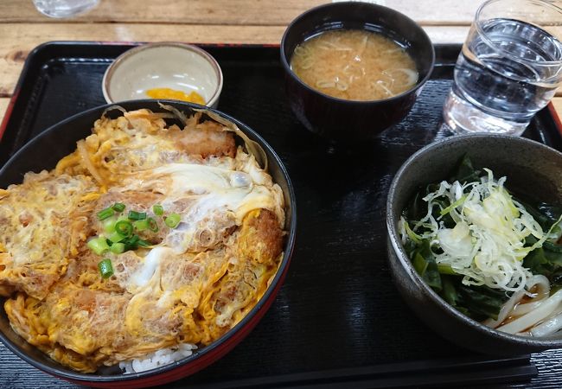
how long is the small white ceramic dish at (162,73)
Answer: 8.8cm
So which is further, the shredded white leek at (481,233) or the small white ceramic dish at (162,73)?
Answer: the small white ceramic dish
